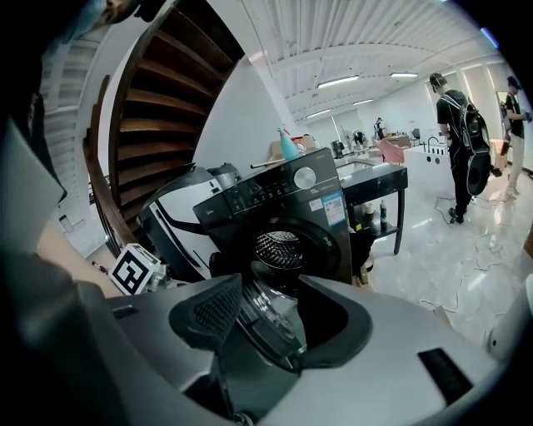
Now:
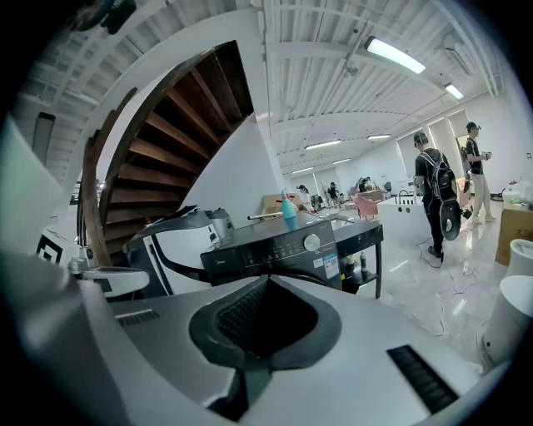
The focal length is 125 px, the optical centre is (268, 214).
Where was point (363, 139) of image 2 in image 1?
[386, 77]
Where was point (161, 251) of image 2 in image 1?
[166, 214]
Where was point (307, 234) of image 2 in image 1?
[298, 167]
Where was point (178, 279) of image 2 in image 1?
[187, 237]
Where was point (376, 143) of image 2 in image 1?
[401, 82]
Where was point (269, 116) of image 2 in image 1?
[264, 55]
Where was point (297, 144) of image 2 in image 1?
[307, 83]
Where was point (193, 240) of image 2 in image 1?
[194, 197]
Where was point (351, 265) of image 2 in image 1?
[370, 215]
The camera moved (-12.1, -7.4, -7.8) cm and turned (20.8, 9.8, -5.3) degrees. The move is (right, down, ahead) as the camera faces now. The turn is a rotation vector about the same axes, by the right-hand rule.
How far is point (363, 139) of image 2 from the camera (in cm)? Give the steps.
Same point in image 1: (386, 77)
Lens distortion: too large to triangulate
Depth by eye ≈ 392.6 cm
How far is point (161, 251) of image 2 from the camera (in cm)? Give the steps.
Same point in image 1: (166, 214)
Lens distortion: too large to triangulate
Depth by eye ≈ 62.3 cm
